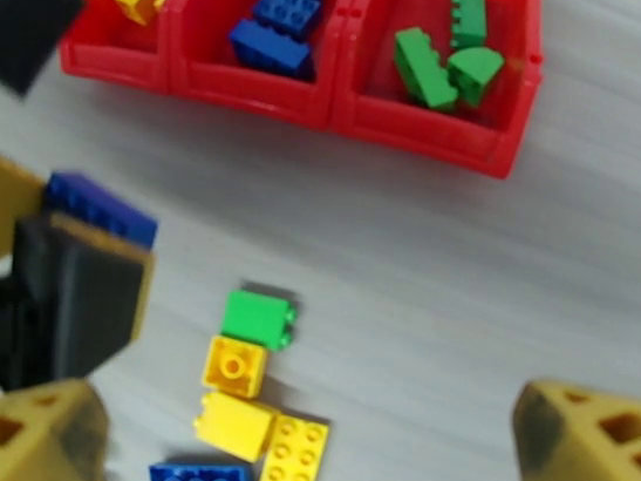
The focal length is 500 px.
**Question:** Down or up in the image: which way moves the gripper away from the yellow lego seen at (297, 446)?
**Answer:** Up.

**Question:** What is the camera-frame offset (left/right, up/down, forward/back) of the yellow lego seen at (297, 446) relative to the green brick seen at (261, 319)? [meters]
**Answer:** Right 0.022 m, down 0.075 m and back 0.028 m.

